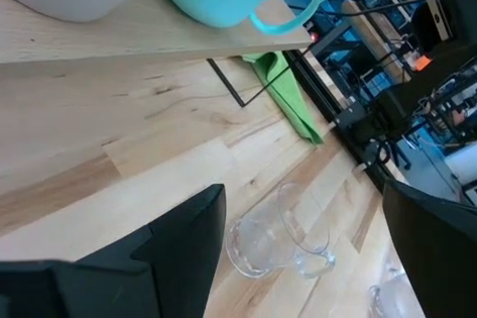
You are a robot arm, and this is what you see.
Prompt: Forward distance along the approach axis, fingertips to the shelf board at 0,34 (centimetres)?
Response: About 3.9 cm, forward only.

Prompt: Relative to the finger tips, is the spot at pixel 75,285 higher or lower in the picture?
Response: The spot at pixel 75,285 is lower in the picture.

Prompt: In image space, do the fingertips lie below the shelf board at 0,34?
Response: Yes.

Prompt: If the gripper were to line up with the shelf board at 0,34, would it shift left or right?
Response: From what I can see, left.

